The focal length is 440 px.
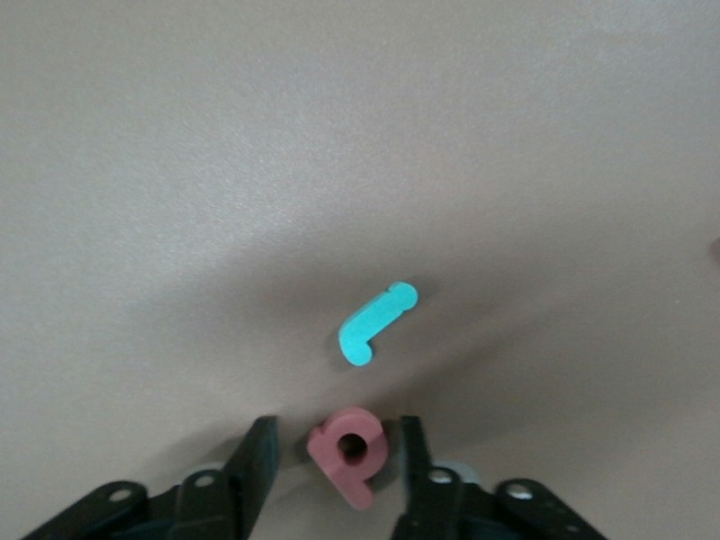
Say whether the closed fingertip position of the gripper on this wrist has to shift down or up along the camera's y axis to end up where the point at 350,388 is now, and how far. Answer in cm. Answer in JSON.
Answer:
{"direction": "up", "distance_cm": 2.2}

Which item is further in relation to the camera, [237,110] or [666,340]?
[666,340]

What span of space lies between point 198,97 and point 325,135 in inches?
1.73

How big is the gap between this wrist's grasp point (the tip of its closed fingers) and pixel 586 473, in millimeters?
97

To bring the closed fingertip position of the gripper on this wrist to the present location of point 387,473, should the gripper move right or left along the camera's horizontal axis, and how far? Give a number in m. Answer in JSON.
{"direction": "right", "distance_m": 0.019}

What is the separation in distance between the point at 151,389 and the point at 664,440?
0.193 metres

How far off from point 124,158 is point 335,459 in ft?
0.405

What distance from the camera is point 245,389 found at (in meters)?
0.152

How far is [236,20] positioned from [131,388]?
12.9 cm

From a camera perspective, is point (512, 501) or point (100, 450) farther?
point (100, 450)

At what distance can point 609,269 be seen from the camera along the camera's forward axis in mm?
163

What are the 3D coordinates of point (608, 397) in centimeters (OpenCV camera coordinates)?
(9.4, 4.7, 16.6)

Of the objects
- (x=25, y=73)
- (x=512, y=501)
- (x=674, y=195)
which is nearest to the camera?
(x=512, y=501)

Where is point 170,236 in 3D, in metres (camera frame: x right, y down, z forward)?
(-0.065, -0.013, 0.146)

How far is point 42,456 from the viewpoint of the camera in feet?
0.479

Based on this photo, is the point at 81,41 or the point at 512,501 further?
the point at 81,41

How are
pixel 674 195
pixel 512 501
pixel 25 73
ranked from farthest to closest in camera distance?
pixel 674 195
pixel 25 73
pixel 512 501

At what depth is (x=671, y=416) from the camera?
169 mm

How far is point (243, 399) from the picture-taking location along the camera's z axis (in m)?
0.152

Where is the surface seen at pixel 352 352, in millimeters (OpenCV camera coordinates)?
(-4, 26, 147)

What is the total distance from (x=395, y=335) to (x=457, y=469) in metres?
0.055

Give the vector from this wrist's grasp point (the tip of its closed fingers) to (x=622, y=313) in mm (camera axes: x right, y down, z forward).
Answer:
(109, -48, 0)

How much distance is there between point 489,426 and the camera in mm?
162

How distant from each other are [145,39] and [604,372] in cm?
20.1

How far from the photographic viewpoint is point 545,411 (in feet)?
0.536

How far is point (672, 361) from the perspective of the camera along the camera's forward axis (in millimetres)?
168

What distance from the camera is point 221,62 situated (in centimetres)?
14.5
